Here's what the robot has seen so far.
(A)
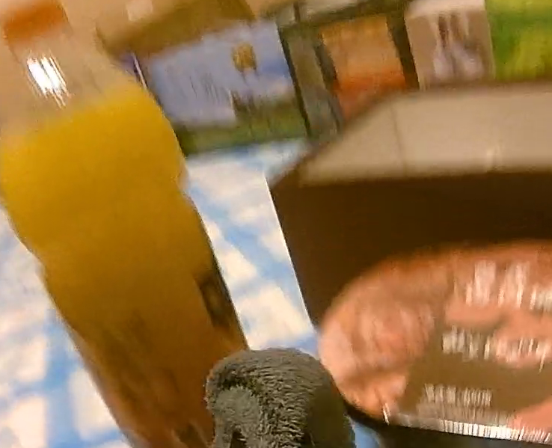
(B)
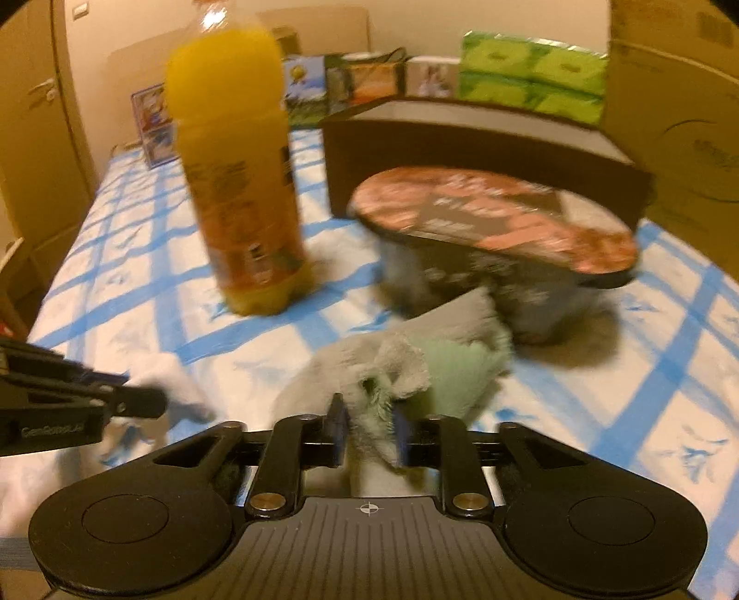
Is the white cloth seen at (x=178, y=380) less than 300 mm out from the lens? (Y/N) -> Y.
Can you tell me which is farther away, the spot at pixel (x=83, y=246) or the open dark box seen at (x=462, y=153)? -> The spot at pixel (x=83, y=246).
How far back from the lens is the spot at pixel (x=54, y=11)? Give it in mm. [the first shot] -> Approx. 229 mm.
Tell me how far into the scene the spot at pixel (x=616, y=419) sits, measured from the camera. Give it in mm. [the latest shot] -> Approx. 181 mm.
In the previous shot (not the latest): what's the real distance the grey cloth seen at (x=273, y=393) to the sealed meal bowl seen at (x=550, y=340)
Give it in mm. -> Approx. 132 mm.
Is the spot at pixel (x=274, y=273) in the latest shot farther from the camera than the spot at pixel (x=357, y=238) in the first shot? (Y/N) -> N.
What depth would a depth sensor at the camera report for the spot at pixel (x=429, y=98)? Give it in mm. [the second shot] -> Approx. 462 mm.
